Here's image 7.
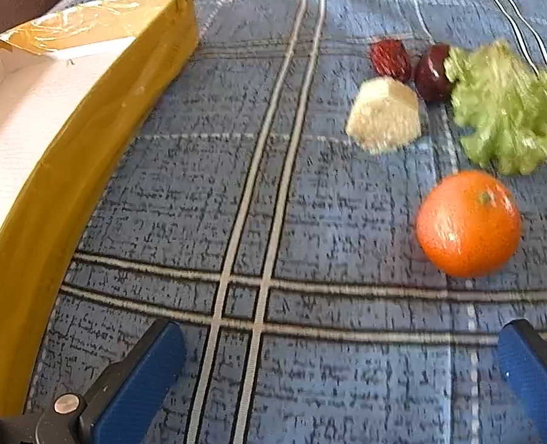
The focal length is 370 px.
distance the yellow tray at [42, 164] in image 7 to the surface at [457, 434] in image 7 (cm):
16.6
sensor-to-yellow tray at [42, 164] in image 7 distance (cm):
12.0
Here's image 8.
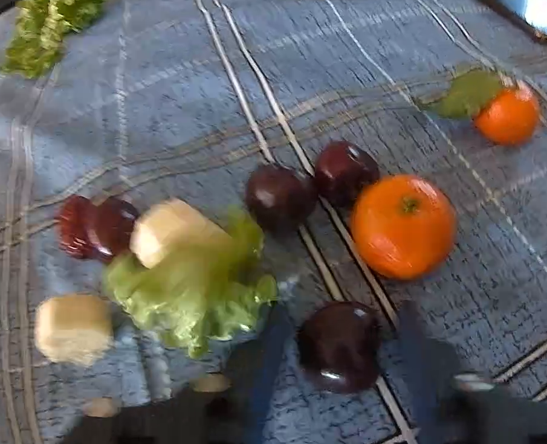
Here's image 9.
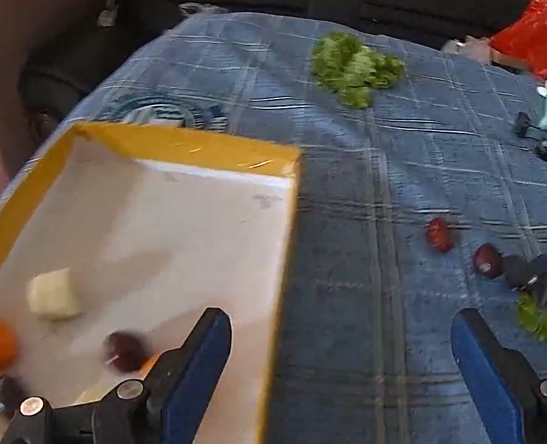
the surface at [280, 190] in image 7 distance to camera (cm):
14.8
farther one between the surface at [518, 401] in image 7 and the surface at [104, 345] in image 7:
surface at [104, 345] in image 7
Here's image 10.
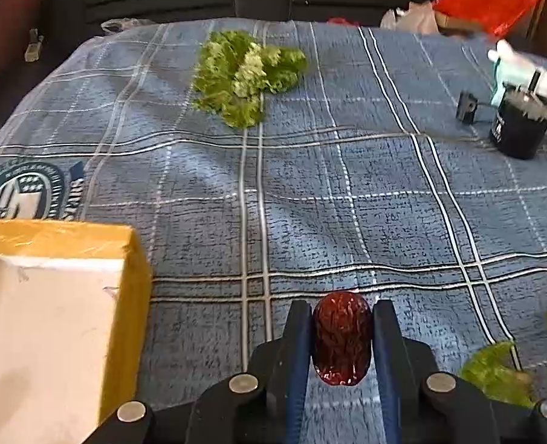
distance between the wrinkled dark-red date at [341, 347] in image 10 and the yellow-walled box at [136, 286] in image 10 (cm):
15.2
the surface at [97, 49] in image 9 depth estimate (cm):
115.6
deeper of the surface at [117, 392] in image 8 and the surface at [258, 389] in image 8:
surface at [117, 392] in image 8
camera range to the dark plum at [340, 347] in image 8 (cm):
10.5
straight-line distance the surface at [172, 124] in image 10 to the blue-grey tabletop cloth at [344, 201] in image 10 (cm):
19.4
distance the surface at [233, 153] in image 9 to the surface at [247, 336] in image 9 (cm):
15.9
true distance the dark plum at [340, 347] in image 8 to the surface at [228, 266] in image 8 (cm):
4.4
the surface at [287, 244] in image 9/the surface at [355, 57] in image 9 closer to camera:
surface at [287, 244] in image 9
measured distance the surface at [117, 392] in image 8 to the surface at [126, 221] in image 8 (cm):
6.7
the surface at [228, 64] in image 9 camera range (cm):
48.9
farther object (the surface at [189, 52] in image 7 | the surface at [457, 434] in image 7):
surface at [189, 52] in image 7
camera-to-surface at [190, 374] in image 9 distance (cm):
8.5
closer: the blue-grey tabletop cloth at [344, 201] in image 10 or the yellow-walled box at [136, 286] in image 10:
yellow-walled box
